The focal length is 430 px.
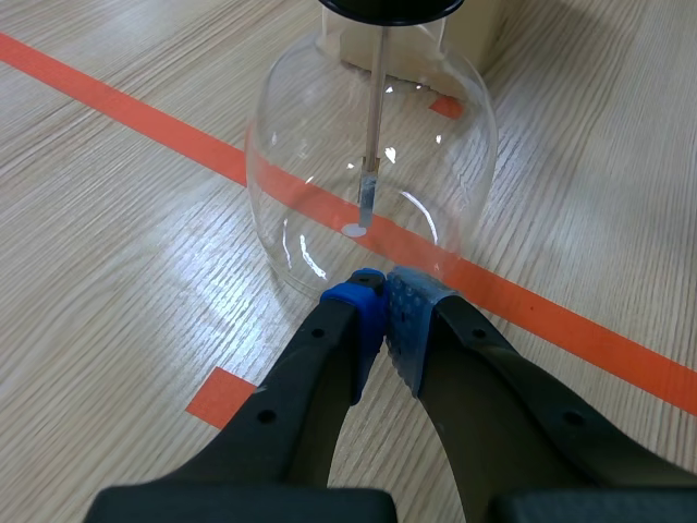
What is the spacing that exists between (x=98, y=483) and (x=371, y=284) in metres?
0.12

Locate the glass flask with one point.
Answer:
(370, 163)

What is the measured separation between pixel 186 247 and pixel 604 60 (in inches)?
12.18

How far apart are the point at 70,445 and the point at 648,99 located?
368mm

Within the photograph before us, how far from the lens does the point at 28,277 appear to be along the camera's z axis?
7.35 inches

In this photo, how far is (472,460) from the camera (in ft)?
0.28

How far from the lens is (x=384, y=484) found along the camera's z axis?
0.15 meters

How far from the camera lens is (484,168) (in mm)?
238

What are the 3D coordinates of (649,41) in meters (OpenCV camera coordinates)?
(0.223, -0.171, 0.316)

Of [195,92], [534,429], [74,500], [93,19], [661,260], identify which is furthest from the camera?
[93,19]

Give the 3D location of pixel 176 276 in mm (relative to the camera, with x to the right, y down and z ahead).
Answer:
(-78, 3, 191)

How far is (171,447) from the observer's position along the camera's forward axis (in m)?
0.15

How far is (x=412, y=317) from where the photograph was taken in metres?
0.11

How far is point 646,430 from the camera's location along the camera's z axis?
165mm

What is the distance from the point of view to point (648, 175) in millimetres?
241

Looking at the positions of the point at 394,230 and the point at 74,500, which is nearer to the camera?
the point at 74,500

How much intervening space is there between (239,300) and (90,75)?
188mm
